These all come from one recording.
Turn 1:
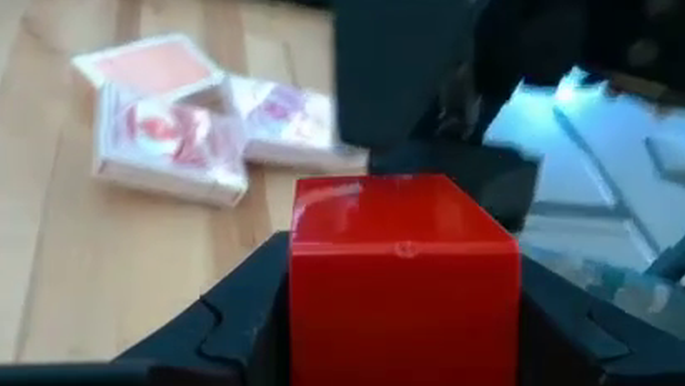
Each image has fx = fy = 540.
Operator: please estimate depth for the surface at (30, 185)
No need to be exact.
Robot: Estimated at 31cm.
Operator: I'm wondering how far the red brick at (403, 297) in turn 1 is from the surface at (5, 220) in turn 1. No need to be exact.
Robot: Somewhere around 29cm.
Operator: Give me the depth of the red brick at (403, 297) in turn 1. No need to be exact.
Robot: The camera is 8cm from the red brick at (403, 297) in turn 1.
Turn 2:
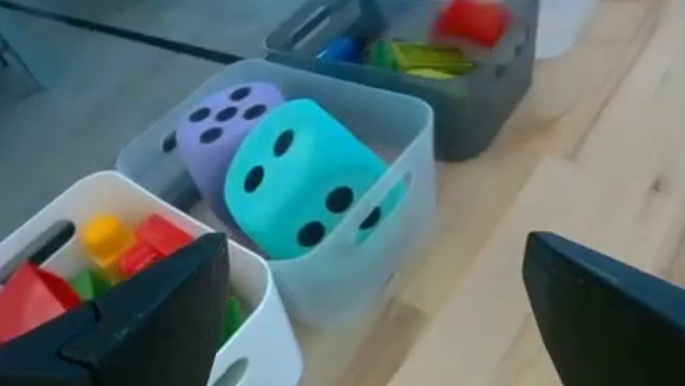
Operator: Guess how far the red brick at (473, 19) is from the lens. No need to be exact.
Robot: About 41cm from the camera.
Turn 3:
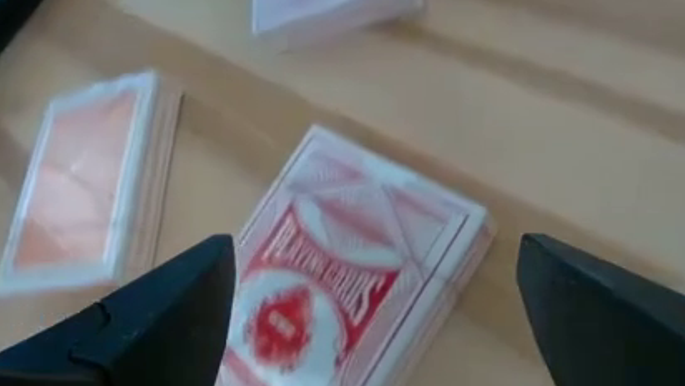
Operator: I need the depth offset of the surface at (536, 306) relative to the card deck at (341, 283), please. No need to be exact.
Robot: Depth difference is -6cm.
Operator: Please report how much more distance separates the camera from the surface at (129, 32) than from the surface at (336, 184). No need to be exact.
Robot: About 11cm further away.
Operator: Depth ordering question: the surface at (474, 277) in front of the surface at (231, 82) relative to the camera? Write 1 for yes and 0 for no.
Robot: 1
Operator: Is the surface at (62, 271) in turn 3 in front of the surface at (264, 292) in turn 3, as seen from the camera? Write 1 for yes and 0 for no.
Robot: 0
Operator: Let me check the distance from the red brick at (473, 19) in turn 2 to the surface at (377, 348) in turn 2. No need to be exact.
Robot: The distance is about 26cm.
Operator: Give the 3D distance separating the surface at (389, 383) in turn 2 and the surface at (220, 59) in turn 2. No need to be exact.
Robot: Roughly 233cm in a straight line.
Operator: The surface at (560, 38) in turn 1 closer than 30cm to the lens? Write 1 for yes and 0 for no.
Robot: 1
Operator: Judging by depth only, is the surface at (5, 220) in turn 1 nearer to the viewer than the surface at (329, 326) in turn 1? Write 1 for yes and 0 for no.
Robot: 0
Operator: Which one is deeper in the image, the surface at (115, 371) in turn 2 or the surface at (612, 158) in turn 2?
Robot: The surface at (612, 158) in turn 2, it's more distant.
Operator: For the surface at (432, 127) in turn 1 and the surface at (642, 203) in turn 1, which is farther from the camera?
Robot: The surface at (642, 203) in turn 1 is the more distant one.
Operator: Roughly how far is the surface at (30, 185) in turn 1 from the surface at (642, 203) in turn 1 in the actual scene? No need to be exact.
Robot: I'd say 213cm.
